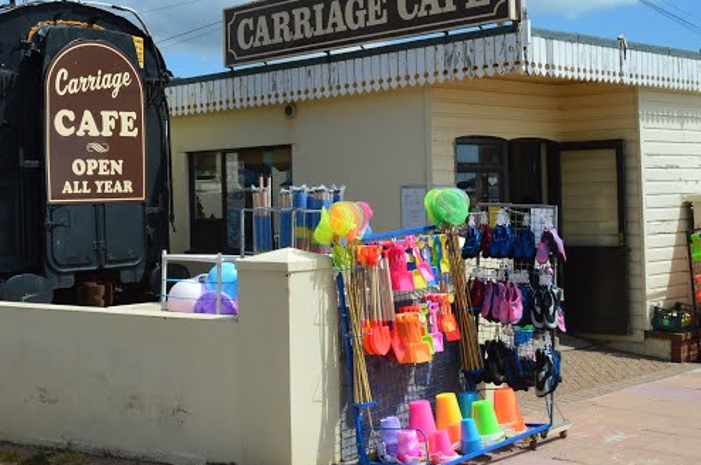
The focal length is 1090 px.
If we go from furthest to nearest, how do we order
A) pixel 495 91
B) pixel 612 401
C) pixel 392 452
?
pixel 495 91
pixel 612 401
pixel 392 452

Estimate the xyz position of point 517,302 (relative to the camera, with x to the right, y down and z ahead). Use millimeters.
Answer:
(1324, 556, 9081)

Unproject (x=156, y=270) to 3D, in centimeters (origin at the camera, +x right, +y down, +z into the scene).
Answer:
(-220, 43, 1235)

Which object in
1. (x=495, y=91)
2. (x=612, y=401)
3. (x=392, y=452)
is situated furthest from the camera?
(x=495, y=91)

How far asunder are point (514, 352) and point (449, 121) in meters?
4.44

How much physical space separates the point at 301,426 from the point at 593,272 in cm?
748

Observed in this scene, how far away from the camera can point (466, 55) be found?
1230cm

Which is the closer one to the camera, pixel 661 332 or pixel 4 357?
pixel 4 357

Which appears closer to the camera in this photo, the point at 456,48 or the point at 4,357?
the point at 4,357

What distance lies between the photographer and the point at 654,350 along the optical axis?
14124 millimetres

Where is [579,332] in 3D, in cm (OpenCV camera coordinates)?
(290, 126, 1460)

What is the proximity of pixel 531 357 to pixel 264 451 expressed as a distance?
2.50 metres

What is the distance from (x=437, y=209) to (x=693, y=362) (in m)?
6.40

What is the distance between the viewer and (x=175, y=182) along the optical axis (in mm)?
16379

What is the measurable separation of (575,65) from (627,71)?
4.08 ft

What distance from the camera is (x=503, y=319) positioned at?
9084 mm

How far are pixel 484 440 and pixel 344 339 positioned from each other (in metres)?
1.42

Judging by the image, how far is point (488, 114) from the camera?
44.7ft

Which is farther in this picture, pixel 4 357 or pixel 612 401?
pixel 612 401

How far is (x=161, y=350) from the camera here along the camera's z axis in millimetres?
8439

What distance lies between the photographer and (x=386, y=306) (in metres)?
8.36

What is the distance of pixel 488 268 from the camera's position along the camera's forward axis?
10087 millimetres

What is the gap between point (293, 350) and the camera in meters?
7.83
